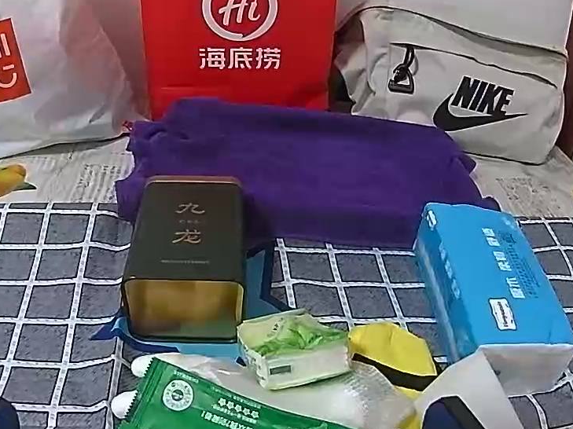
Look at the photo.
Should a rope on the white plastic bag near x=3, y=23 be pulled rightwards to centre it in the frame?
yes

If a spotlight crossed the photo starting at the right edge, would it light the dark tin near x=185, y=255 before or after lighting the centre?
after

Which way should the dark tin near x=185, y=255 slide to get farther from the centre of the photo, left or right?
left

